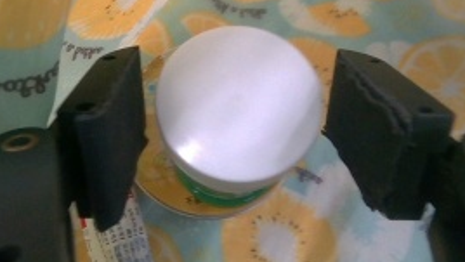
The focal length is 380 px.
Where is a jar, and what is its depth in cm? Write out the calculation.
Position in the image: (233, 113)
Edge pixels: (177, 164), (293, 47)
Span in the image = √((293 − 177)² + (164 − 47)²) = 165 px
Actual span ≈ 3.8 cm
Depth = focal length × actual span / span in the image = 380 × 3.8 / 165 = 8.8 cm
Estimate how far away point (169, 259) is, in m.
0.150
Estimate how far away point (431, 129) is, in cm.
7.6
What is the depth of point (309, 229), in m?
0.155
